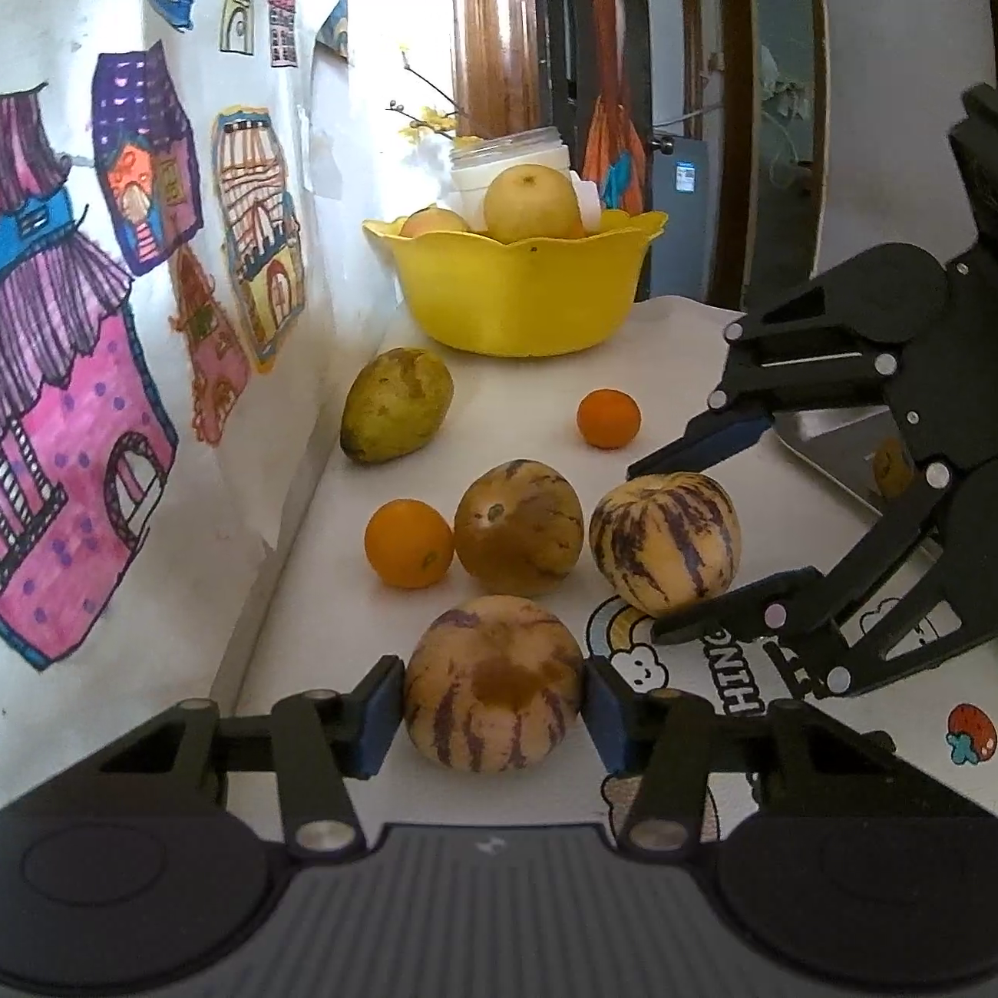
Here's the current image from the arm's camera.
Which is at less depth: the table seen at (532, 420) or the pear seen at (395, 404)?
The pear.
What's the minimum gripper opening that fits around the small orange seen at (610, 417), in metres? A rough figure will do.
0.04m.
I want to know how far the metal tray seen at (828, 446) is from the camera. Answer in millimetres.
292mm.
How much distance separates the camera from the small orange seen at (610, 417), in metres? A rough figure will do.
0.29m.
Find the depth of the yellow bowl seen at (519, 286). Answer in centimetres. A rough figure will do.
33cm.
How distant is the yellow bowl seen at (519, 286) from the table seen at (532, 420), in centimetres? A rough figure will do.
9cm.
